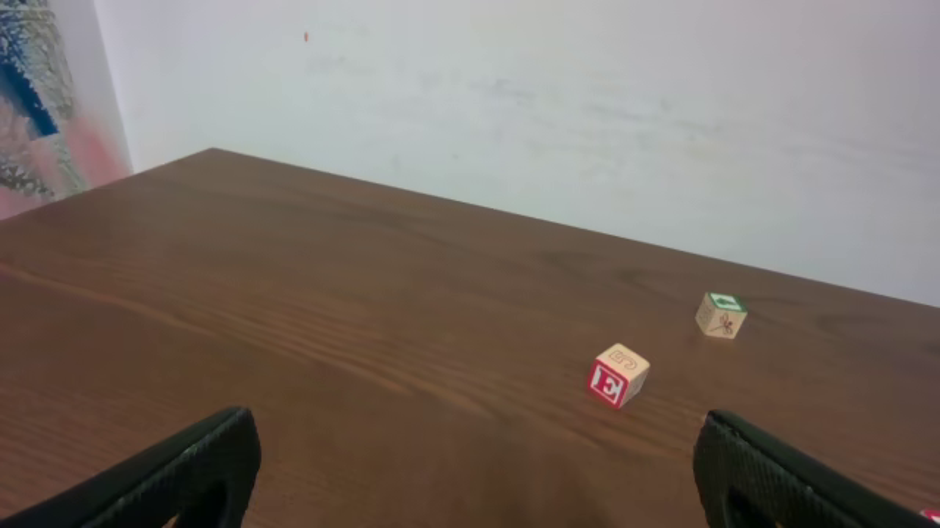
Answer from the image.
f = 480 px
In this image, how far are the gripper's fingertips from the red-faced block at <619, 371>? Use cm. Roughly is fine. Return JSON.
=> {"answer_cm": 27}
